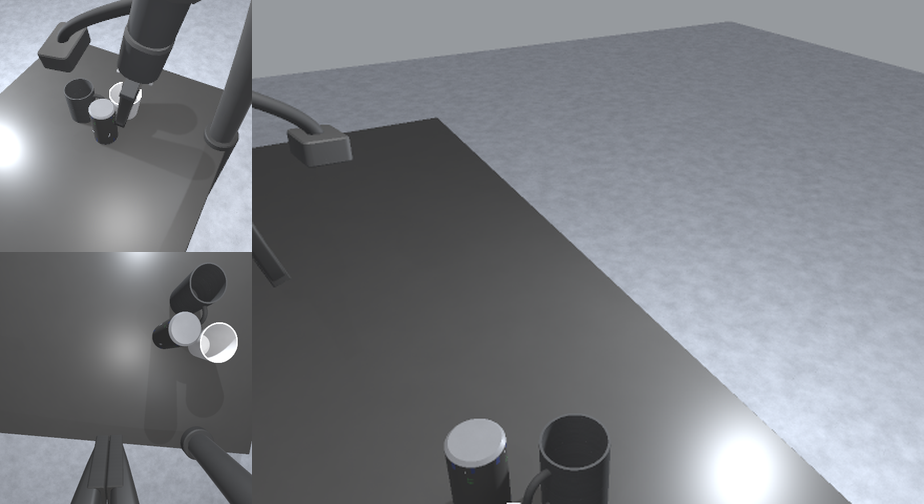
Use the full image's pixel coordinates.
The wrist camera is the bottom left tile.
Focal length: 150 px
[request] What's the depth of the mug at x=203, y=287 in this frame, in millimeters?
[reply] 369 mm.
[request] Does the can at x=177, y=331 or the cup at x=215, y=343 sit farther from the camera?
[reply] Farther: the cup
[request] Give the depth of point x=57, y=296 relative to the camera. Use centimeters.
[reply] Estimated at 36.9 cm.
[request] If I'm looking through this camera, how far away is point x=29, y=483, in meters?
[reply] That's 1.076 m.
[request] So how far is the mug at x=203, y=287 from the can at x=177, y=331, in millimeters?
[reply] Around 180 mm, point to point.
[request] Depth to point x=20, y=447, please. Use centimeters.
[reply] 103.5 cm from the camera.
